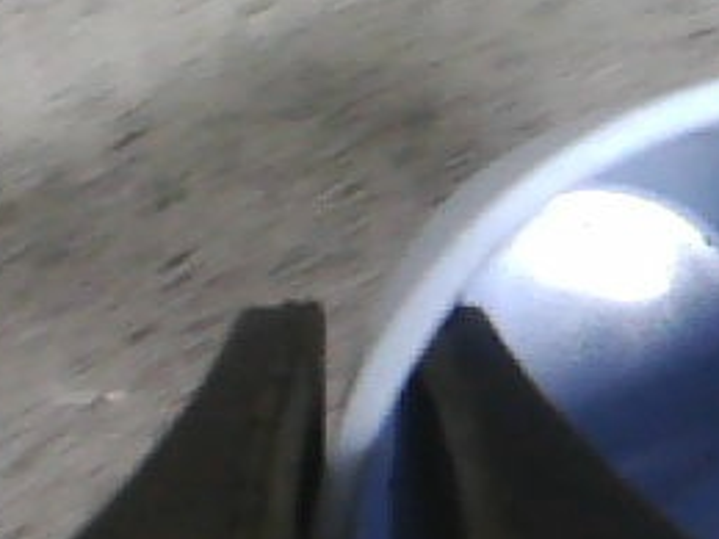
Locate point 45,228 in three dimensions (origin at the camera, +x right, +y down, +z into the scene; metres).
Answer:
(-0.054, -0.007, 0.236)

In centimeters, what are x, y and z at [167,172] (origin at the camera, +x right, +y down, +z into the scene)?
(-3.4, -1.7, 23.9)

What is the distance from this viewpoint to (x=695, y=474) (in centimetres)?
18.1

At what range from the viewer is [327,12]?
0.244 metres

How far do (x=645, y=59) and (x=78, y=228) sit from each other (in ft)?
0.353

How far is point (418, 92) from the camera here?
0.803 ft

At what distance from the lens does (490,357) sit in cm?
10.7

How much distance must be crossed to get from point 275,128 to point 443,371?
0.143m

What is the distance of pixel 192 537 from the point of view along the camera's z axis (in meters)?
0.081

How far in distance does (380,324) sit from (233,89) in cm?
13.6

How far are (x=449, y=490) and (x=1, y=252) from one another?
6.24 inches

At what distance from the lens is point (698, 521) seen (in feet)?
0.589

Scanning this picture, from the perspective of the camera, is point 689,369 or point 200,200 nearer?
point 689,369

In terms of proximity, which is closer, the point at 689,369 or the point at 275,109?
the point at 689,369

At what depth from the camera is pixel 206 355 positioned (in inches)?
9.34

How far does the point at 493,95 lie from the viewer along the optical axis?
0.808 ft

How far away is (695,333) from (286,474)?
0.334ft

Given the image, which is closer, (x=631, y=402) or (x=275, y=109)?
(x=631, y=402)

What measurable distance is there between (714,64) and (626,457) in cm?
9.8

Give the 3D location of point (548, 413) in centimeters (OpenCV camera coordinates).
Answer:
(1.3, 1.0, 9.8)

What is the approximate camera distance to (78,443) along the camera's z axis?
234 mm
